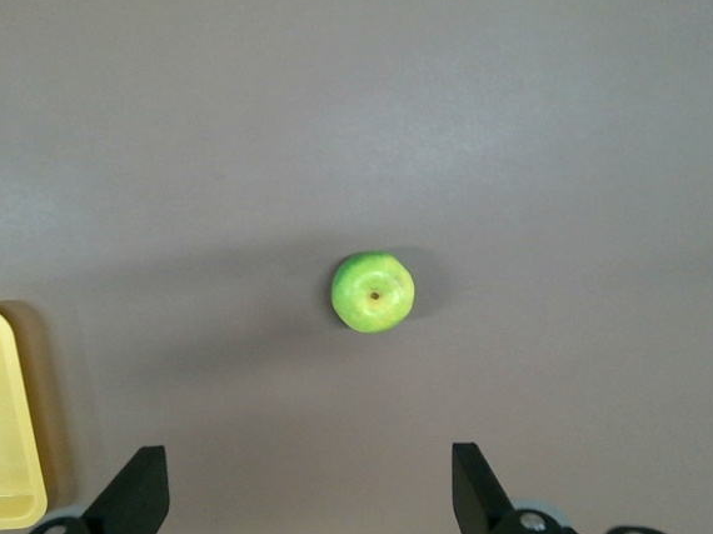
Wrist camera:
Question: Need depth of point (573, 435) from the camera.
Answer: Around 54.5 cm.

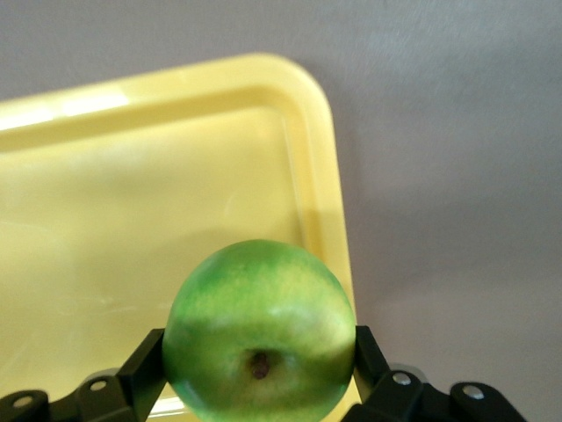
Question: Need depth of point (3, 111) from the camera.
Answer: Around 17.2 cm.

